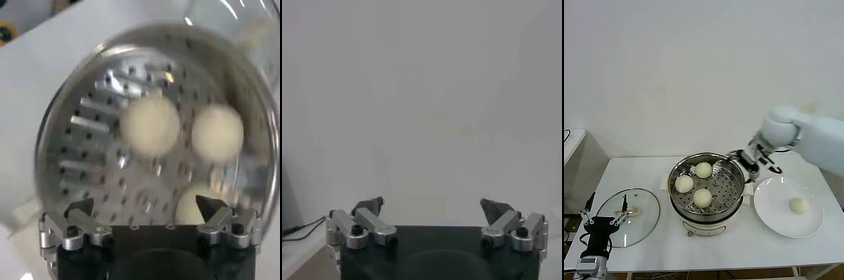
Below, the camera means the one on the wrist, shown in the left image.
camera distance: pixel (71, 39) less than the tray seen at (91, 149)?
Nope
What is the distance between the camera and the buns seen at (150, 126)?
About 279 millimetres
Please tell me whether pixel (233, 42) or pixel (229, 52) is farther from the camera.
Pixel (233, 42)
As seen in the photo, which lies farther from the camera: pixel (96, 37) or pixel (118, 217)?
Pixel (96, 37)
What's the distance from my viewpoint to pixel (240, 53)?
About 293 millimetres
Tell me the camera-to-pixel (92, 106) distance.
About 295 millimetres
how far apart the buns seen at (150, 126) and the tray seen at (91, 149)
About 76 millimetres
